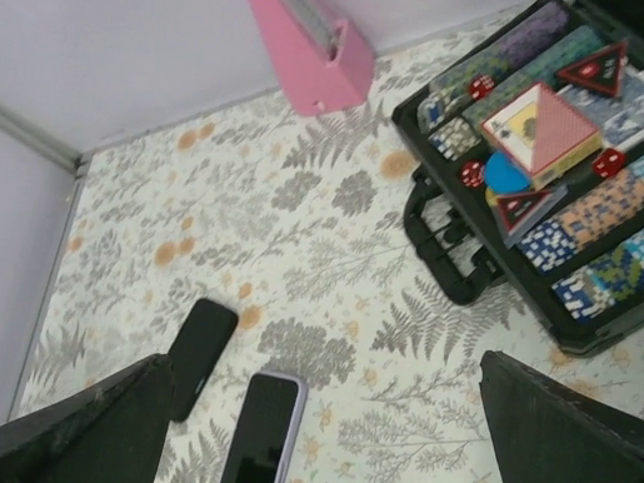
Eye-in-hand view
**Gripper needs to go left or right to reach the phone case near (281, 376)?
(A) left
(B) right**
A

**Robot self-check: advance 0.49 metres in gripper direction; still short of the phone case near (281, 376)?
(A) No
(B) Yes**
A

